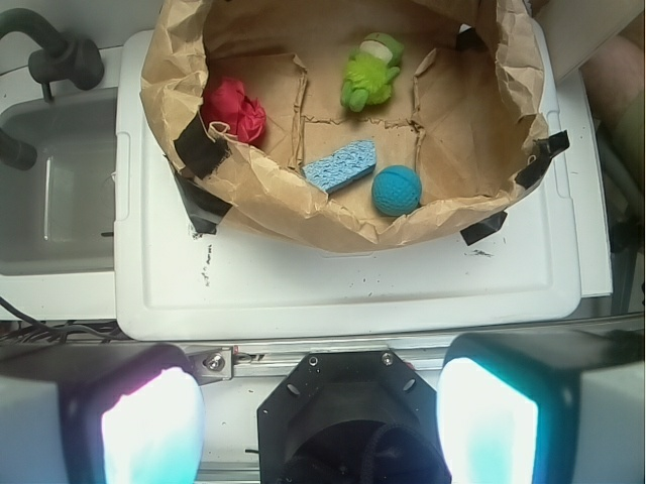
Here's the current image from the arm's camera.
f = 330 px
How much distance separates the camera from the teal textured ball at (396,190)? Round it. Tell me briefly.
I'd estimate 10 inches.

nearer the camera? the crumpled brown paper bag at (262,192) or the green plush frog at (370,72)
Reply in plain English.
The crumpled brown paper bag, by the look of it.

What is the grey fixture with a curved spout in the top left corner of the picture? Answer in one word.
Faucet

Estimate the distance between the camera and the light blue sponge at (339,164). Round it. Tell me briefly.
Its depth is about 11 inches.

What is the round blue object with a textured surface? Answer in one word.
Ball

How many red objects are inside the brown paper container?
There is one red object inside it.

